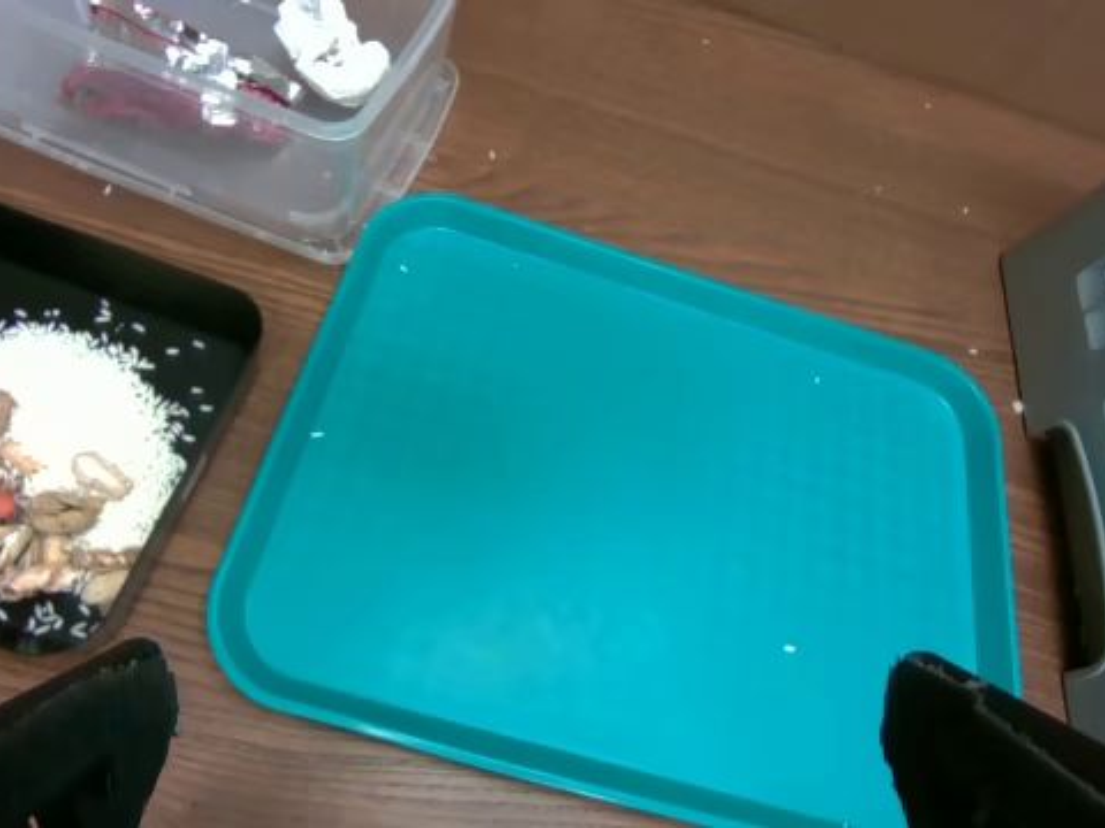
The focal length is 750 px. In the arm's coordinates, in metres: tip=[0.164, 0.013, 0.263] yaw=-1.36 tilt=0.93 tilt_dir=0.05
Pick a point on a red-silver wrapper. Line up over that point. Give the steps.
Red-silver wrapper: at (111, 93)
Going straight down, the gripper lands at: (393, 752)
Gap right in the picture ≈ -0.170 m
Gap up in the picture ≈ 0.292 m
Picture right, in the arm's axes = (cos(yaw), sin(yaw)) = (cos(-1.36), sin(-1.36)) = (0.209, -0.978)
Picture up, in the arm's axes = (-sin(yaw), cos(yaw)) = (0.978, 0.209)
Move = gap right × picture right + gap up × picture up = -0.170 × (0.209, -0.978) + 0.292 × (0.978, 0.209) = (0.250, 0.227) m
Target = tip + move = (0.164, 0.013) + (0.250, 0.227) = (0.414, 0.240) m
Length of the move = √(0.250² + 0.227²) = 0.338 m
Lined up already (within 0.02 m)? 0.338 ≥ 0.02, so no
